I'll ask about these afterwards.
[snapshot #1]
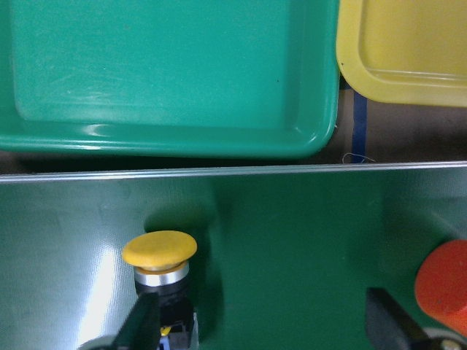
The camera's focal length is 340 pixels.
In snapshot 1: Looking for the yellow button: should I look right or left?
left

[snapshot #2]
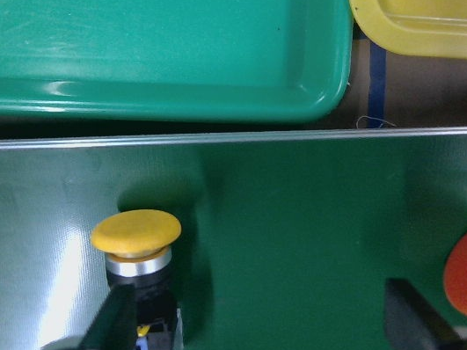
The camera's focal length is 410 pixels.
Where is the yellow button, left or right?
left

